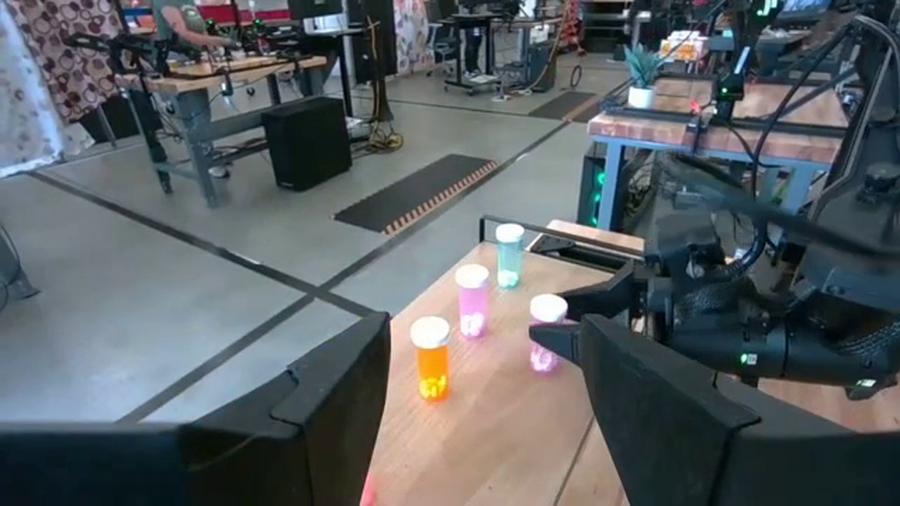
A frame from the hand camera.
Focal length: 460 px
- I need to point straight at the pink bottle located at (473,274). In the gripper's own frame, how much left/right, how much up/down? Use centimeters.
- right 0.6 cm, down 8.7 cm
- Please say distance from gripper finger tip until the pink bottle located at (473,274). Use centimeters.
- 26.7 cm
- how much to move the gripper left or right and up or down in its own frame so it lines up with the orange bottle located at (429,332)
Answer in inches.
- left 1.1 in, down 4.0 in
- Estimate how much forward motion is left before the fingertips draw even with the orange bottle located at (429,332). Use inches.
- 7.1 in
